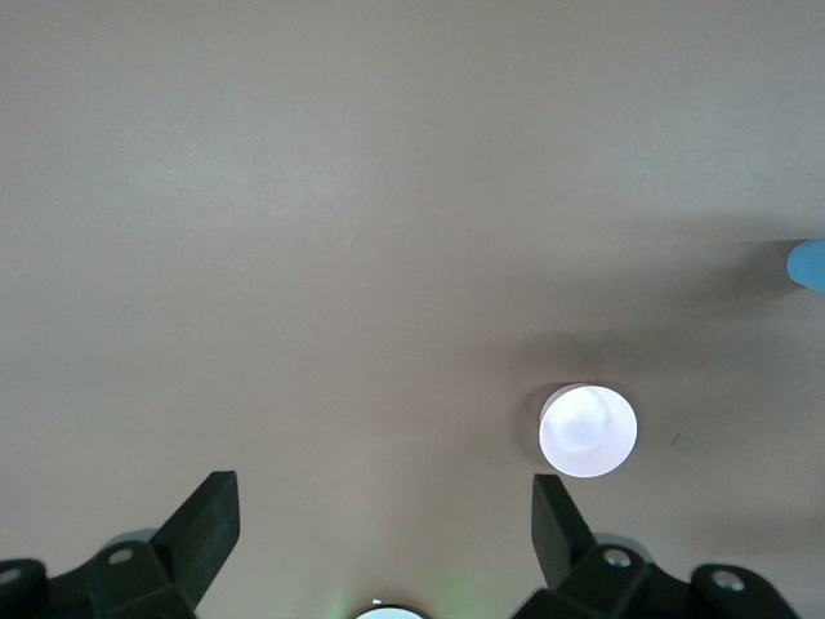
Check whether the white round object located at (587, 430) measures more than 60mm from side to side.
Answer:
yes
